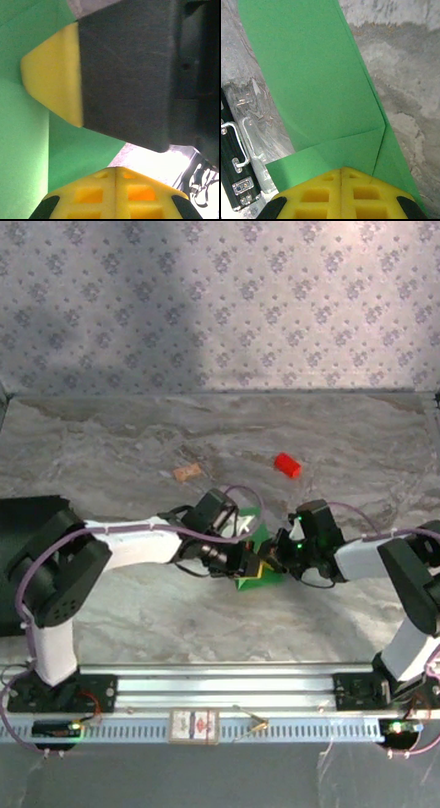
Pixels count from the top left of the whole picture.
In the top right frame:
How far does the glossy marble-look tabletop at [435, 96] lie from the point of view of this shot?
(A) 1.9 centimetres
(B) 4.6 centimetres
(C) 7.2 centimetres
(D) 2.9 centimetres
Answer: B
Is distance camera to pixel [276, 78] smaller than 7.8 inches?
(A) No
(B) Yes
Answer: B
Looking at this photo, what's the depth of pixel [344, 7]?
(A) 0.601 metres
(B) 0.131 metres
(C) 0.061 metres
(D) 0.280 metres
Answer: C
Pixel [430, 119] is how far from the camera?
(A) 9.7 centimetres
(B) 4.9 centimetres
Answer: B
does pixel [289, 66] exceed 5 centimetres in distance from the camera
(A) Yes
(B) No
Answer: A
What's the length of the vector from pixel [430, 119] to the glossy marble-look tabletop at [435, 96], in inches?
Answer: 0.3 inches
